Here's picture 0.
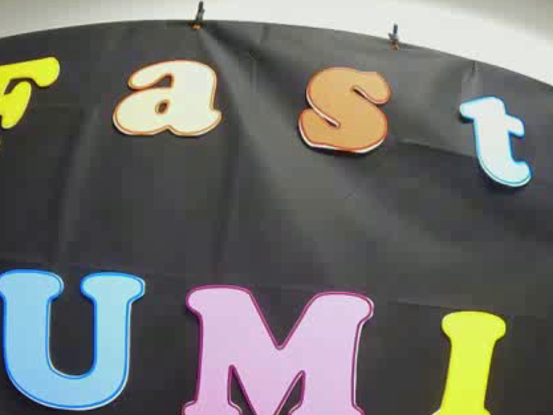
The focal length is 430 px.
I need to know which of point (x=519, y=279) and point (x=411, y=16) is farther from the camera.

point (x=411, y=16)

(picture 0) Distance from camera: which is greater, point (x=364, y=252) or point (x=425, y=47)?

point (x=425, y=47)

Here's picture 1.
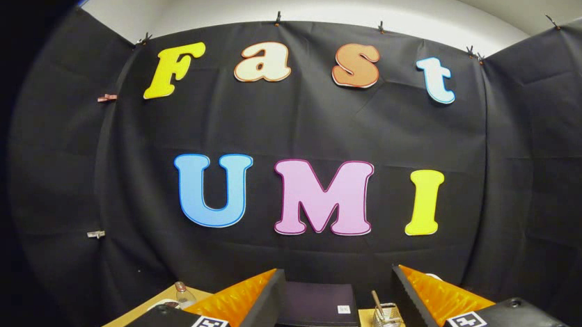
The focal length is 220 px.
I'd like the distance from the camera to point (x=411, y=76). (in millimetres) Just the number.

747

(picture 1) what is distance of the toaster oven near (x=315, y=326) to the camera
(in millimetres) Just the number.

375

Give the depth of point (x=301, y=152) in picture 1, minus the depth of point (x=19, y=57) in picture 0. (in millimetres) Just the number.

-138

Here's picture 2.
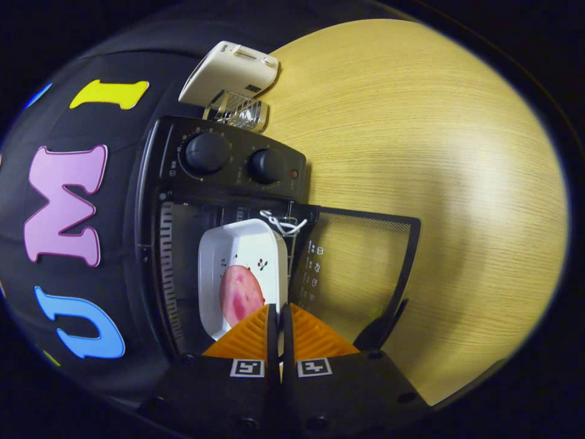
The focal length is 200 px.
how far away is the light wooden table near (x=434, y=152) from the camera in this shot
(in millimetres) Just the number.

134

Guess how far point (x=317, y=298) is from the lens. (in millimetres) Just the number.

204

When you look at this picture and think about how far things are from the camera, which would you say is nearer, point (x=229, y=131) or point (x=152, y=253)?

point (x=152, y=253)

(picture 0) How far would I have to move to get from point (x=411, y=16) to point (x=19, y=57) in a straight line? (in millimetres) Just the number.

1014

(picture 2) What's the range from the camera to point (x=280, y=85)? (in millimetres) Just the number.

288

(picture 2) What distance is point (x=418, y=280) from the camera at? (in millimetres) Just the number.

138

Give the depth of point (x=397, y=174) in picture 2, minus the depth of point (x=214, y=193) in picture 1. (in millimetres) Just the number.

-629

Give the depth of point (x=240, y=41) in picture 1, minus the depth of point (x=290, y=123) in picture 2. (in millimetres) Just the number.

566

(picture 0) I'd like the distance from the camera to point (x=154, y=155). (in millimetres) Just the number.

823

